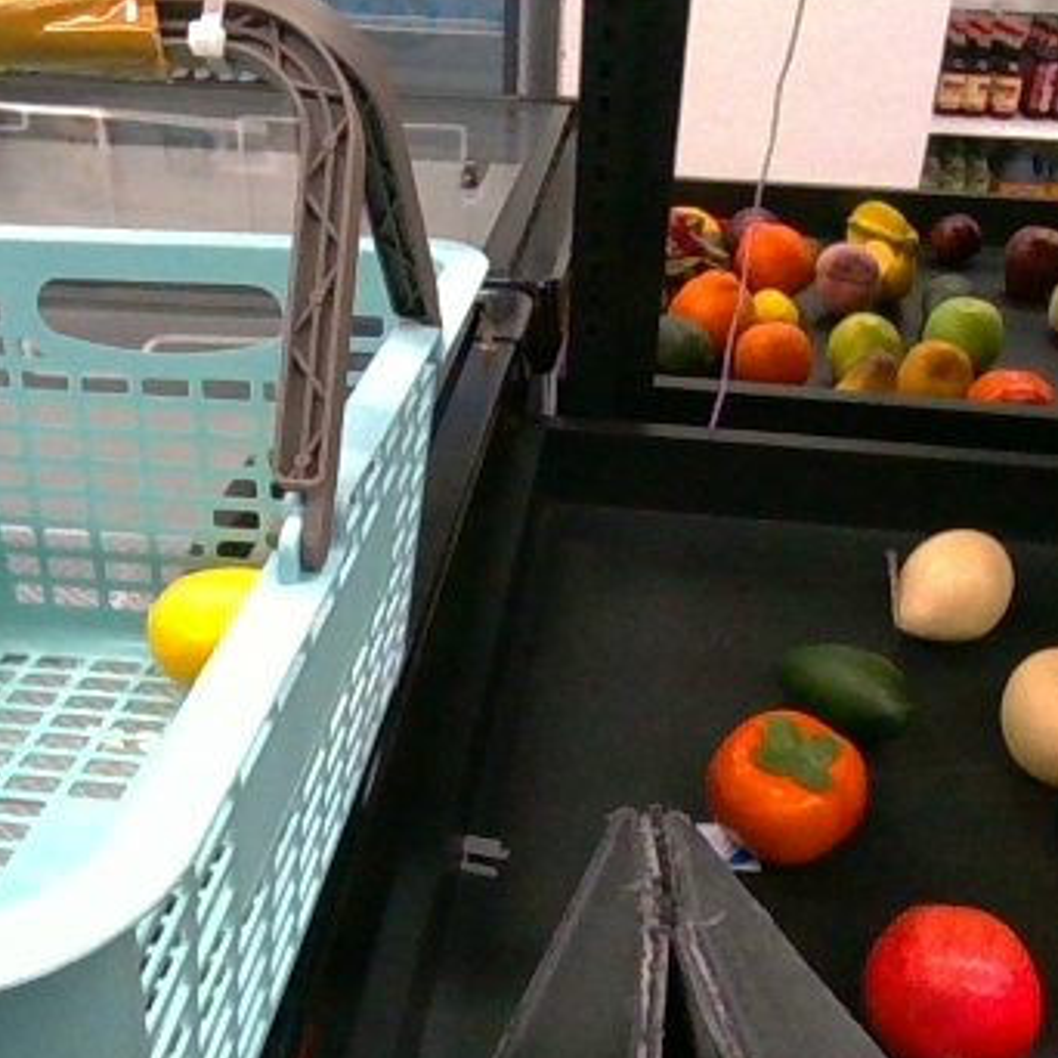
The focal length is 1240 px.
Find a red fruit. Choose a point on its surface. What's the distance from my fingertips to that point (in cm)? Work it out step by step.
Where the fingertips would meet: at (642, 851), depth ≈ 10.2 cm
Red fruit: at (951, 979), depth ≈ 54.1 cm
Forward = object depth - fingertip depth = 54.1 - 10.2 = 43.9 cm
Right of the fingertips ≈ 17.5 cm
Down from the fingertips ≈ 15.0 cm
Straight-line distance = √(forward² + right² + down²) = √(43.9² + 17.5² + 15.0²) = 49.6 cm
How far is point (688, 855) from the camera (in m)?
0.09
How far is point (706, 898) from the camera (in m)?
0.09
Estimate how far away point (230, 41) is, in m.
0.27
